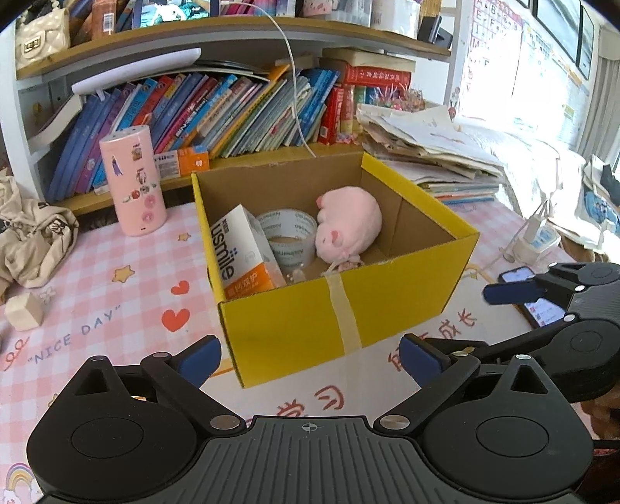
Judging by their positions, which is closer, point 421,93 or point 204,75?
point 204,75

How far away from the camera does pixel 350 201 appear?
1.149ft

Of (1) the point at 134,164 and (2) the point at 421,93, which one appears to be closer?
(1) the point at 134,164

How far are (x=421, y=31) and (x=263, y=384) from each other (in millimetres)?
741

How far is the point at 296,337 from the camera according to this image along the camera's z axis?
217 millimetres

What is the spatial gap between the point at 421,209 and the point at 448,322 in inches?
5.40

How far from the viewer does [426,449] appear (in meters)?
0.049

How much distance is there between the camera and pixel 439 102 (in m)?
0.641

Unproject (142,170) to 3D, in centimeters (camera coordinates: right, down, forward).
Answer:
(-24.5, -14.2, 35.3)

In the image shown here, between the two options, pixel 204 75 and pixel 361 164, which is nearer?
pixel 361 164

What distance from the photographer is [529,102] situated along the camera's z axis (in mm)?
1191

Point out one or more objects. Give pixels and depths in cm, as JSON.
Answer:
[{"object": "table", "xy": [116, 287], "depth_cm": 32.1}]

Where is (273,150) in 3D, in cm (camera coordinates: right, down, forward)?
(-8.2, -25.6, 59.5)

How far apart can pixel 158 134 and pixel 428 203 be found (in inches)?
19.28

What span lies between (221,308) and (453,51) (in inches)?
30.45

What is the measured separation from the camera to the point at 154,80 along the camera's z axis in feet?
1.290

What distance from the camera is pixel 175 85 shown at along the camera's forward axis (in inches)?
16.45

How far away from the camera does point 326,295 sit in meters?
0.196
